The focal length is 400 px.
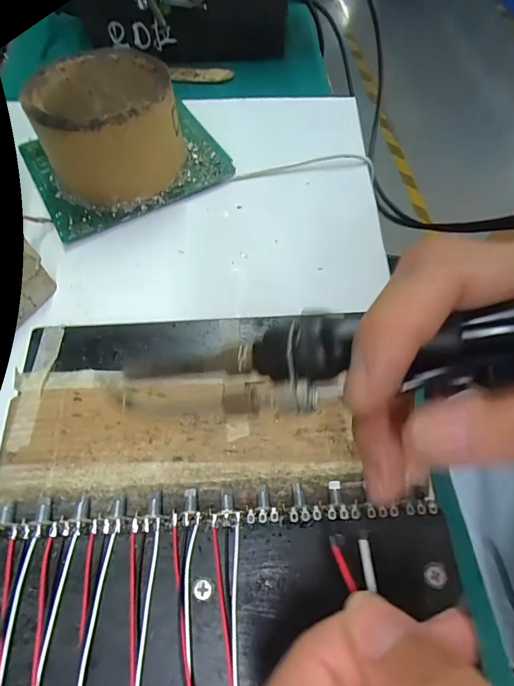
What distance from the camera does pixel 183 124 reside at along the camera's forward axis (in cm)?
33.4

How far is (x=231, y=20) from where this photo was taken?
0.35 m

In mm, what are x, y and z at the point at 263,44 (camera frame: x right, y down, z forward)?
(6, -271, 366)

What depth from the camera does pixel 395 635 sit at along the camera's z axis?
100 mm

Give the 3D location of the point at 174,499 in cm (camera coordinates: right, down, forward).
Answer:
(-3.9, 7.5, 19.2)

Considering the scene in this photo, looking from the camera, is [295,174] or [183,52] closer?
[295,174]

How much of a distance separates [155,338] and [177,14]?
0.968ft

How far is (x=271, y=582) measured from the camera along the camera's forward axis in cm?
16.2

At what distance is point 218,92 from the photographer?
0.35 meters

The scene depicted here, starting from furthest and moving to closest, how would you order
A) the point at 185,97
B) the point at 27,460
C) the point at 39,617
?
the point at 185,97 → the point at 27,460 → the point at 39,617

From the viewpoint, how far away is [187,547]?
0.17m

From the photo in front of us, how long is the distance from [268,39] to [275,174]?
0.507 ft

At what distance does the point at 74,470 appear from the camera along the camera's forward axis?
198mm

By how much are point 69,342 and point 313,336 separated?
16.4 centimetres

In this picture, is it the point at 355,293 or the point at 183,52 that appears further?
the point at 183,52

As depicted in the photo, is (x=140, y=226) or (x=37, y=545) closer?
(x=37, y=545)

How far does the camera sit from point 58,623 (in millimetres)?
155

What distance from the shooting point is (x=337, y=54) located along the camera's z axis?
535 mm

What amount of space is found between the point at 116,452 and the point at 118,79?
266 mm

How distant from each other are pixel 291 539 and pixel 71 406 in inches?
5.12

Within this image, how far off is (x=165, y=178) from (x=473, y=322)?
0.25 meters

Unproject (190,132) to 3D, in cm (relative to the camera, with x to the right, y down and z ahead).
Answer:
(-5.5, -17.3, 33.1)

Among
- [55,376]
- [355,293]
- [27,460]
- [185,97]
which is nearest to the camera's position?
[27,460]
